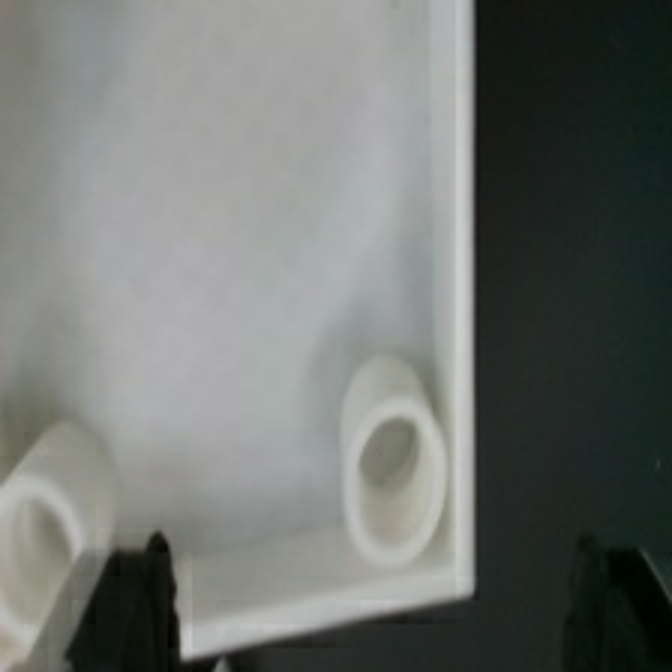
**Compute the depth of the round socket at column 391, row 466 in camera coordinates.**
17.7 cm

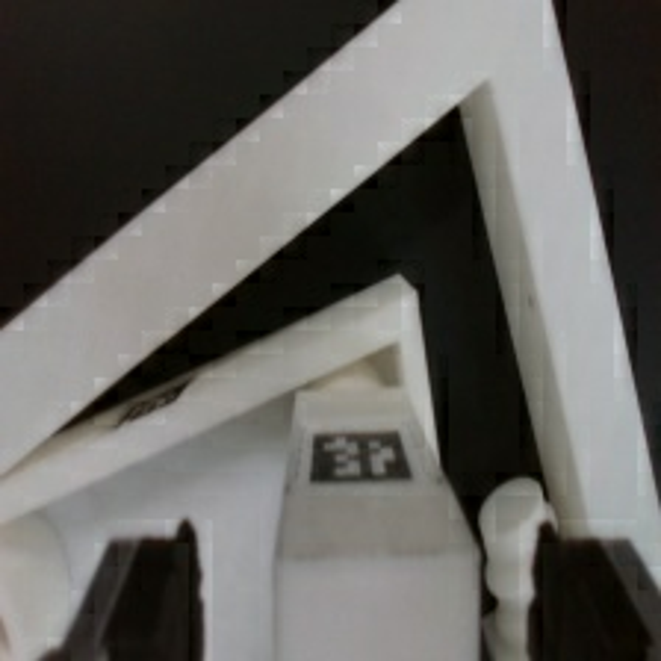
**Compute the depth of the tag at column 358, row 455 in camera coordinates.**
9.7 cm

